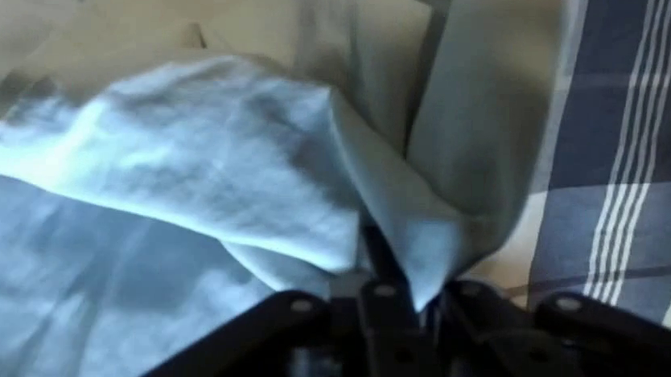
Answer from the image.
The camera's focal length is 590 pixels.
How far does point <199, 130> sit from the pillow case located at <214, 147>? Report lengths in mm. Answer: 7 mm
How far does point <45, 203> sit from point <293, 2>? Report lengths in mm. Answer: 124 mm
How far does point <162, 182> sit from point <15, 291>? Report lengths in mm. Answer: 90 mm
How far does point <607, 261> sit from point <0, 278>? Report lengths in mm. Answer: 402 mm
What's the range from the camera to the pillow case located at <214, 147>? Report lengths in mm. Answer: 181 mm
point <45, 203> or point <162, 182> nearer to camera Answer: point <162, 182>
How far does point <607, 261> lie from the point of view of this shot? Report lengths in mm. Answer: 450 mm
